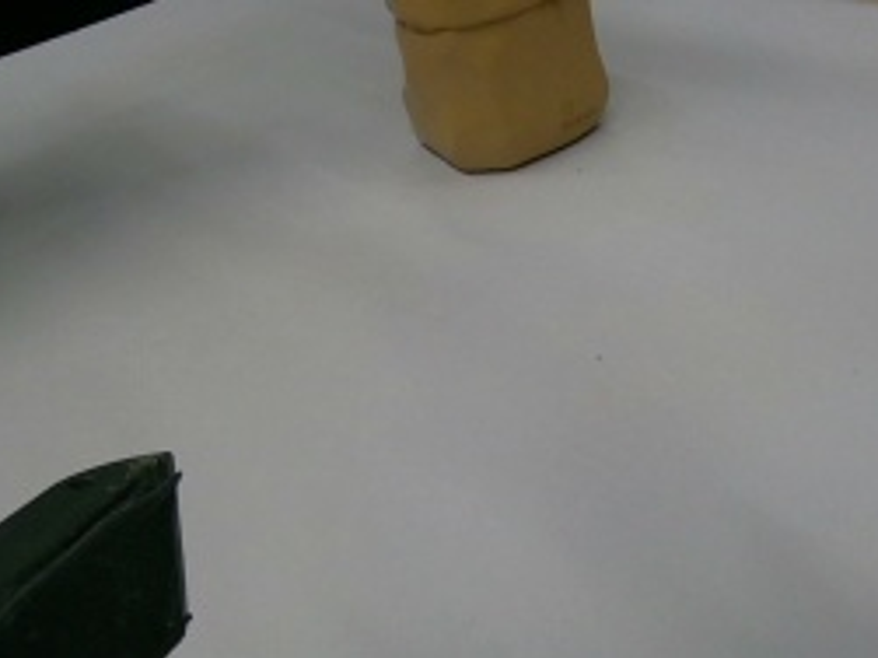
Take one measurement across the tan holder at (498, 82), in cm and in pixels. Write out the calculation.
Real size ≈ 8.2 cm
Edges: (404, 87), (606, 87)
Apparent size = 606 - 404 = 202 px
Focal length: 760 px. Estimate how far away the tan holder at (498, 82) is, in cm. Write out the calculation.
Distance from the camera = focal length · real size / apparent size = 760 · 8.2 / 202 = 30.9 cm
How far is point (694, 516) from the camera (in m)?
0.181
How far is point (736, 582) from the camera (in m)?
0.167
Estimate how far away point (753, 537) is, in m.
0.174
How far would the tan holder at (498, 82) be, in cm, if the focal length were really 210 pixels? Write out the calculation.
Distance from the camera = focal length · real size / apparent size = 210 · 8.2 / 202 = 8.5 cm
